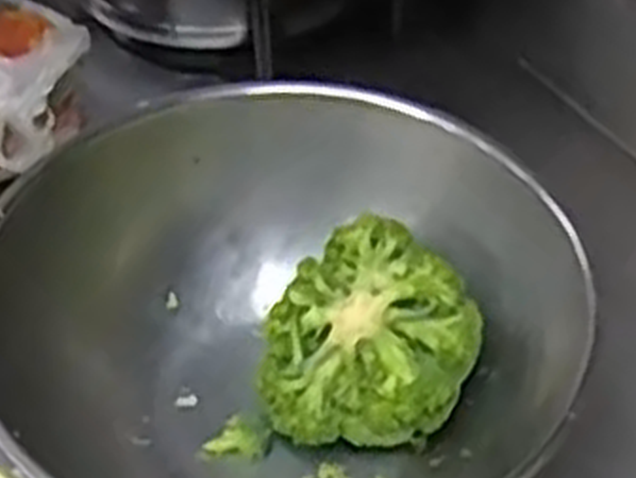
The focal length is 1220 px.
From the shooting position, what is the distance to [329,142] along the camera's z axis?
2.599ft

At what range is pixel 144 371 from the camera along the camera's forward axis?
762mm

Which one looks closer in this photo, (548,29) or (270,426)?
(270,426)

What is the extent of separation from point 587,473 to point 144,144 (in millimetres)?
338

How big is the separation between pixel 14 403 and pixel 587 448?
34.2cm

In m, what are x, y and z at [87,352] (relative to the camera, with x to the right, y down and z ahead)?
(-0.140, 0.069, 0.733)

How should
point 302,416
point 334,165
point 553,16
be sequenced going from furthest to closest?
point 553,16
point 334,165
point 302,416

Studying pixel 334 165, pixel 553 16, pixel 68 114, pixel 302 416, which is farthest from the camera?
pixel 553 16

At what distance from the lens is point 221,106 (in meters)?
0.771

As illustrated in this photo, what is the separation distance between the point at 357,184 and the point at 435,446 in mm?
182

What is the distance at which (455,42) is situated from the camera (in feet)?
3.368

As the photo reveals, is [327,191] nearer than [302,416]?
No

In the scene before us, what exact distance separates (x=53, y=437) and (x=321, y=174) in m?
0.244

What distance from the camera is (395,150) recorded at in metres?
0.783

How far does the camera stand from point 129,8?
106.2cm

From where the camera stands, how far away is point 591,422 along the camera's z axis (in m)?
0.744

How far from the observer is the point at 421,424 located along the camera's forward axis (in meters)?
0.686

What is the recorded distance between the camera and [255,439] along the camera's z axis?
73.5 cm

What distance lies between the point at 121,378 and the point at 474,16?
1.499ft

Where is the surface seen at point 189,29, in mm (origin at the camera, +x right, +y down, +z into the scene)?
(-107, -173, 1012)

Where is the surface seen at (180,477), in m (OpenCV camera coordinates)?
(-0.084, 0.146, 0.735)

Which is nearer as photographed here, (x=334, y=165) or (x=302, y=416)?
(x=302, y=416)
